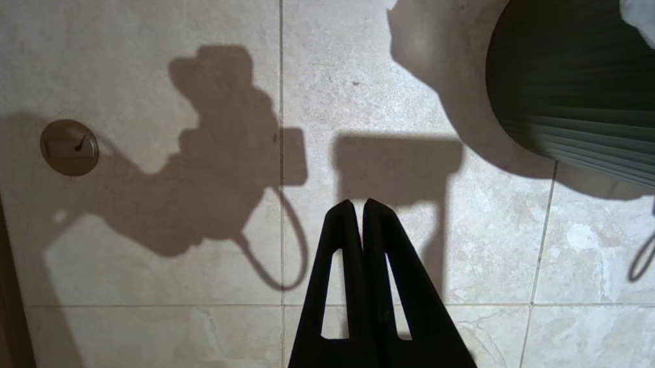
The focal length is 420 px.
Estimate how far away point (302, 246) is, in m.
0.480
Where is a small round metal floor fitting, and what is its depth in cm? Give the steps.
Pixel: (67, 138)
Edges: (40, 147), (98, 147)
Size in the image = 98 - 40 = 58 px
Actual size ~ 5.9 cm
Depth = focal length * actual size / size in the image = 420 * 5.9 / 58 = 42.7 cm
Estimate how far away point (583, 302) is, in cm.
51.1
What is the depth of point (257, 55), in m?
0.424
